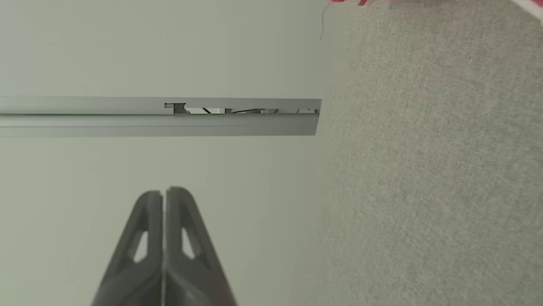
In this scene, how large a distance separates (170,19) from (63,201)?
371 mm

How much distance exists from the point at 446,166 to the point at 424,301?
69 millimetres

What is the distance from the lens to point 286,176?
2.654 feet

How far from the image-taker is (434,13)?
24.6 centimetres

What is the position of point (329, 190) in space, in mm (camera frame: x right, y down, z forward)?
(43, 30, 374)

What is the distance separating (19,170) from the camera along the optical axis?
27.17 inches

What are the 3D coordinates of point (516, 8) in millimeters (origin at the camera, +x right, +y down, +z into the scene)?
(91, -55, 195)

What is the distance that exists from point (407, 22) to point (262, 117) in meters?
0.50

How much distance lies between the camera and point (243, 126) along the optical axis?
0.76 m

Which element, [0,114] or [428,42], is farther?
[0,114]

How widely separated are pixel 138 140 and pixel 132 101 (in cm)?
7.0

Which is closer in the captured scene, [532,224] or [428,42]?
[532,224]

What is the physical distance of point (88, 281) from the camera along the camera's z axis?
0.79 metres

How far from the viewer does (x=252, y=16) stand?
685 mm

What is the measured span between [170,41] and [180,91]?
82mm

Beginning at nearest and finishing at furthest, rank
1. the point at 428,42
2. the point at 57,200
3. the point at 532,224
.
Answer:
the point at 532,224 < the point at 428,42 < the point at 57,200

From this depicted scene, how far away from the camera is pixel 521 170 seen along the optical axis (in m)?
0.19

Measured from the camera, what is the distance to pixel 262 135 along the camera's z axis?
77.0cm

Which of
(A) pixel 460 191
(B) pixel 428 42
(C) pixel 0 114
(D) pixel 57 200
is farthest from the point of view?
(D) pixel 57 200

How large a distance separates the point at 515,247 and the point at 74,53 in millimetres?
629

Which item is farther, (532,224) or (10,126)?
(10,126)

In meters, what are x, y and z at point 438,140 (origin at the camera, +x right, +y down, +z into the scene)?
(0.077, -0.006, 0.237)

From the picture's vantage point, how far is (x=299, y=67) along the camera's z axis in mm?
735
